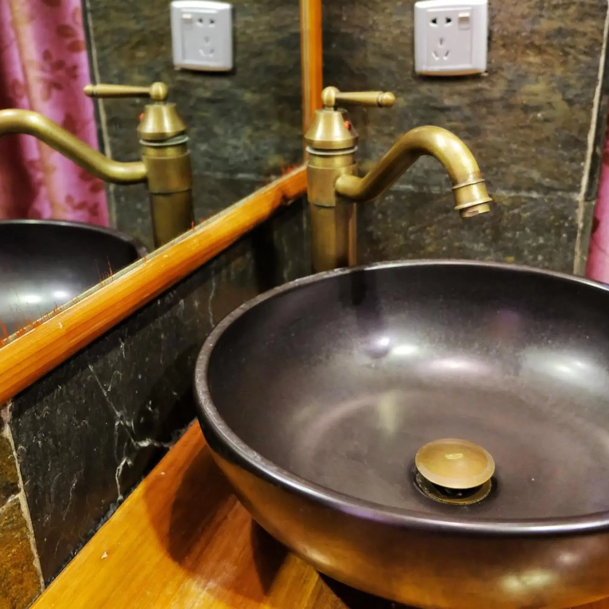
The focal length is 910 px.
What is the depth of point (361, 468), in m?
0.756
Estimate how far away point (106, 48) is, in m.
0.808
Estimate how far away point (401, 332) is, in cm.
89.9
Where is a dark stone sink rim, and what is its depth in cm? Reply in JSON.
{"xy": [486, 528], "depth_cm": 53.7}
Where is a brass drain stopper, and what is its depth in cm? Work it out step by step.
Position in the image: (454, 470)
Edges: (415, 464), (491, 477)
Apparent size = √((491 − 415)² + (477 − 464)²) = 77 px
Physical size ≈ 6.1 cm
Distance = focal length × physical size ÷ apparent size = 910 × 6.1 ÷ 77 = 72.1 cm
